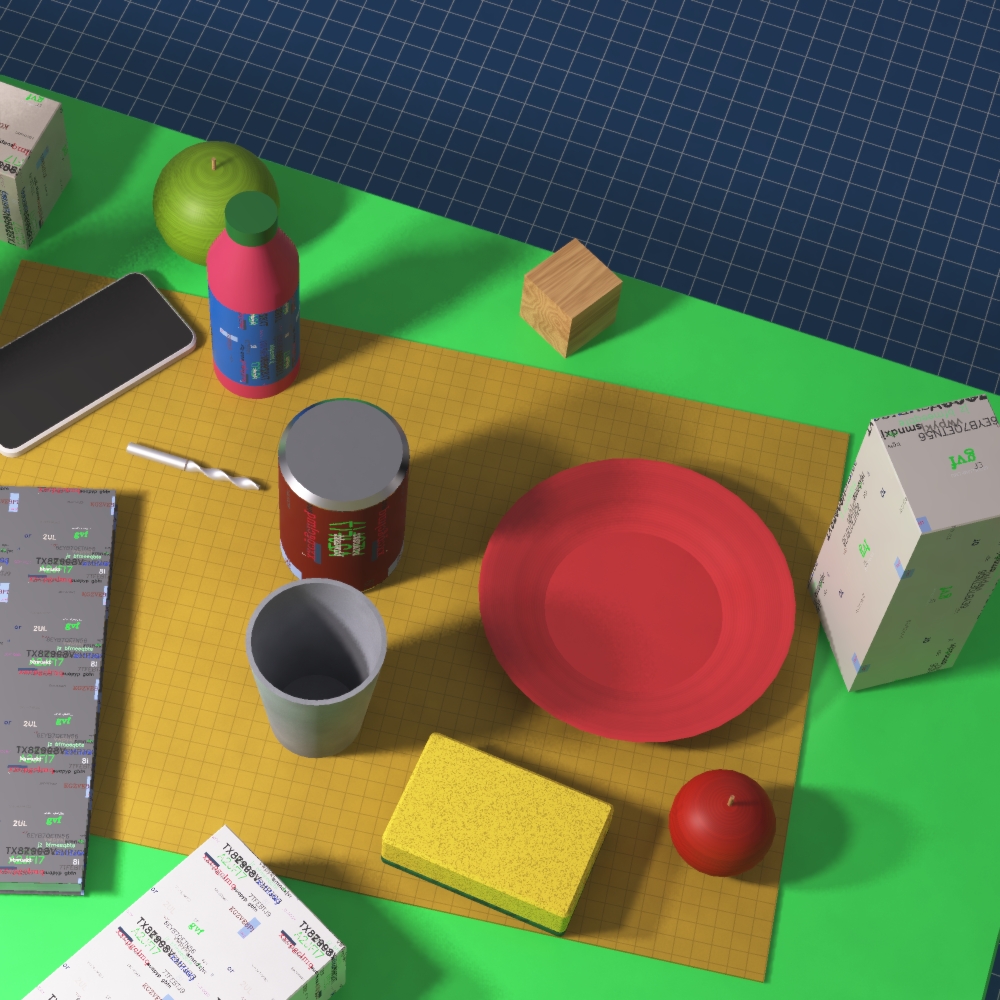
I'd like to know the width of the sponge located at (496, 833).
approximately 0.08m
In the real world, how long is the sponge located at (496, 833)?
approximately 0.11m
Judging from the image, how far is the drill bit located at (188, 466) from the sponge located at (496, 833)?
approximately 0.31m
